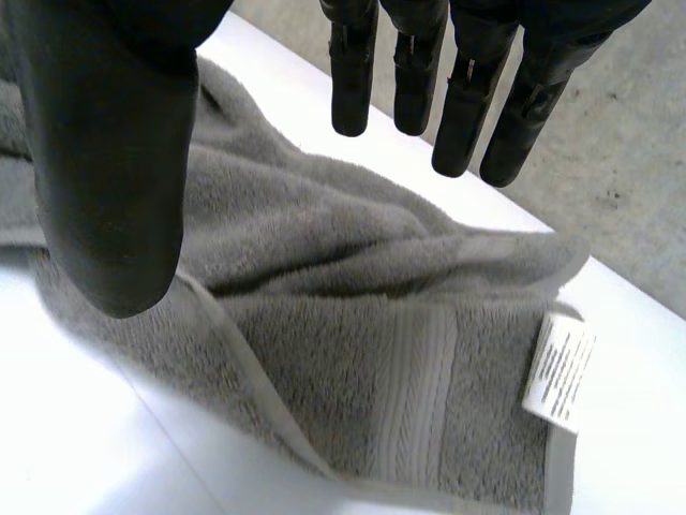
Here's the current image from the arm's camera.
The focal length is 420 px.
Pixel x=562, y=410 is at a depth of 193 mm.
Along the camera's viewing axis, pixel x=626, y=35 is 469 mm out.
Pixel x=656, y=343 has a depth from the camera of 427 mm.
